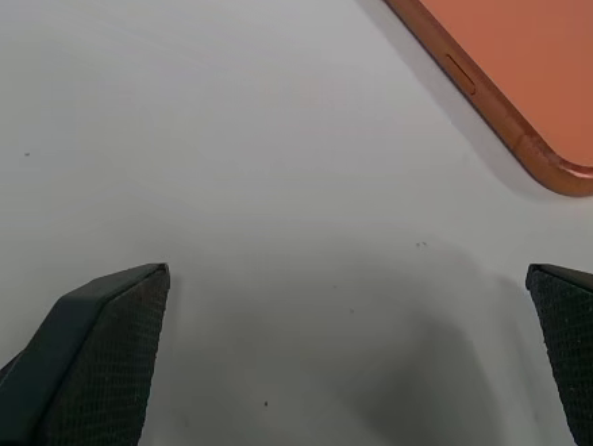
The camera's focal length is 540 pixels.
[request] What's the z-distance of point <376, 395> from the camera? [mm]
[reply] 98 mm
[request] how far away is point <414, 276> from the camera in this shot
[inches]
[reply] 4.4 in
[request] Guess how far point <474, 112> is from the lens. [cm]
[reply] 14.7 cm
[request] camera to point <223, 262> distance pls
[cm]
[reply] 11.2 cm
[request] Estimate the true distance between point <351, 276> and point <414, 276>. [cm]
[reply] 1.3 cm
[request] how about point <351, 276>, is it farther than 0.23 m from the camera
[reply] nope
